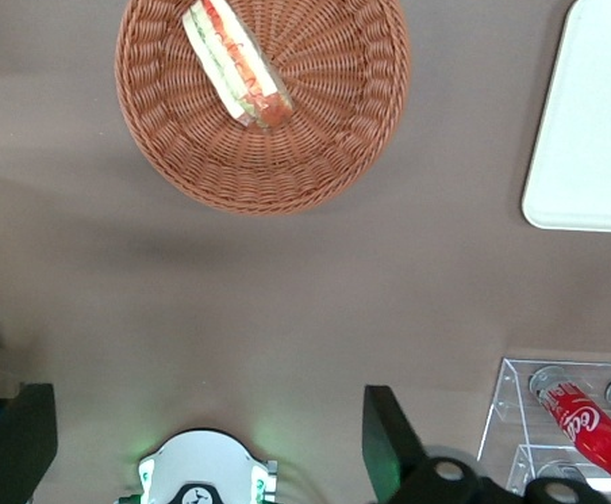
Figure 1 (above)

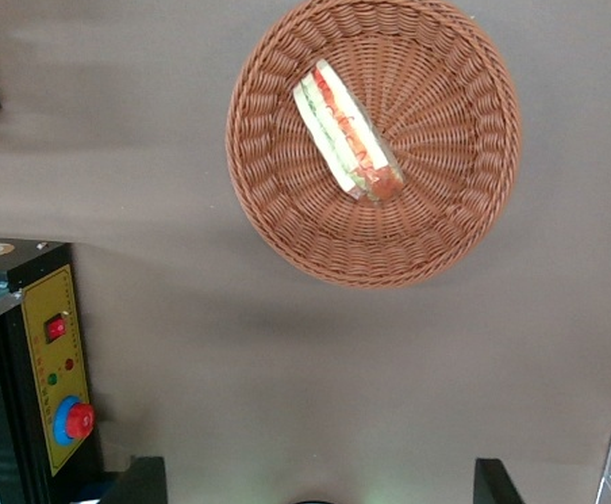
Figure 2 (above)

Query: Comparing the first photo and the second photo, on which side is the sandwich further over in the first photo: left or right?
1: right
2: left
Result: 2
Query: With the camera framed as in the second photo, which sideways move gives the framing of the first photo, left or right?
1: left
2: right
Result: 2
